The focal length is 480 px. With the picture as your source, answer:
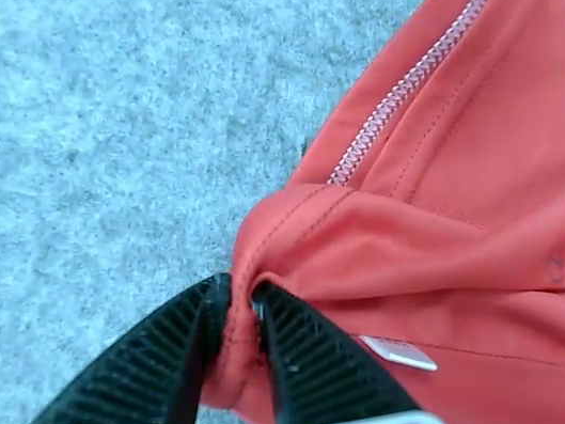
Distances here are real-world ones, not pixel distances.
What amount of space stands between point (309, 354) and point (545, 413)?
8.9cm

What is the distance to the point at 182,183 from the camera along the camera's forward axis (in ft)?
0.505

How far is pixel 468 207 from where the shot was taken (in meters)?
0.152

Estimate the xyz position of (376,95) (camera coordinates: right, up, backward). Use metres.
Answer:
(0.028, 0.035, -0.149)

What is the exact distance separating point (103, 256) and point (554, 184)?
139mm

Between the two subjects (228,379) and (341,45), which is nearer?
(228,379)

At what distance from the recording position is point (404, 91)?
15.0 cm

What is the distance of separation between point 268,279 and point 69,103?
0.085m

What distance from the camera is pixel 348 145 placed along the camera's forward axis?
0.486 feet

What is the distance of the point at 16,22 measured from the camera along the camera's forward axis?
0.152m

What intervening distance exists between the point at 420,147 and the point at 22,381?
0.457 ft

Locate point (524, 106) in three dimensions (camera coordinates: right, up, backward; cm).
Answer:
(7.6, 3.3, -15.7)

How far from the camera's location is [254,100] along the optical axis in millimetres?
160

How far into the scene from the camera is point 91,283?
0.148m

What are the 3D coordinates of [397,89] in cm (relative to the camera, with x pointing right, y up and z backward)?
(3.5, 3.7, -15.0)

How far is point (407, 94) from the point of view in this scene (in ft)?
0.491

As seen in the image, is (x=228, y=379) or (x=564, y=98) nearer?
(x=228, y=379)

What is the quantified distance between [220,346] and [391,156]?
0.248 feet

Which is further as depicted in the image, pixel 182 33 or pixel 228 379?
pixel 182 33

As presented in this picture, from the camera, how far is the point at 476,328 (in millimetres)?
147

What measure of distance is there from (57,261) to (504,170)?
14.1 cm
